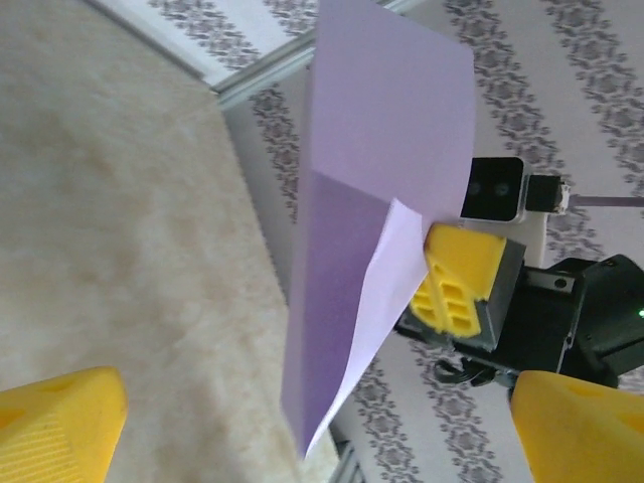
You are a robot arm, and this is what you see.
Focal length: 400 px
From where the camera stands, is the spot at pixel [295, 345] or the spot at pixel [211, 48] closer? spot at pixel [295, 345]
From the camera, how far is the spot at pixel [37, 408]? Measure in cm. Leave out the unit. 7.1
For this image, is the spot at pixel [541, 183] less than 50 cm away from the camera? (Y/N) Y
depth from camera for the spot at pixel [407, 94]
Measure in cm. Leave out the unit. 17.1
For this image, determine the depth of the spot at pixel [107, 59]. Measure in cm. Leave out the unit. 48.6
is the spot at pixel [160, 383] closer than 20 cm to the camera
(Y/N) N
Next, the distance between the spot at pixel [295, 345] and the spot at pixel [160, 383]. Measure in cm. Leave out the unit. 28.5
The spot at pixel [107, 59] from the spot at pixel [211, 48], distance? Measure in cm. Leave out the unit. 25.3
